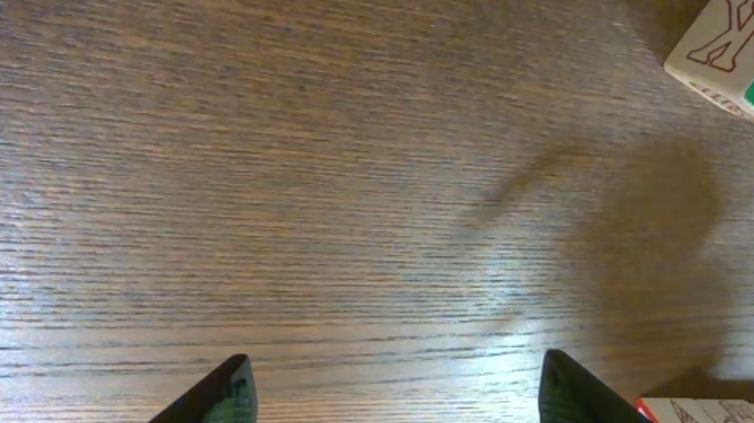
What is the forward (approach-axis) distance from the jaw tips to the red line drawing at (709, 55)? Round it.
0.07 m

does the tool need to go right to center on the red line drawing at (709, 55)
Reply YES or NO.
YES

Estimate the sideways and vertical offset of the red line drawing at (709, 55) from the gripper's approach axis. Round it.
right by 0.08 m; up by 0.05 m

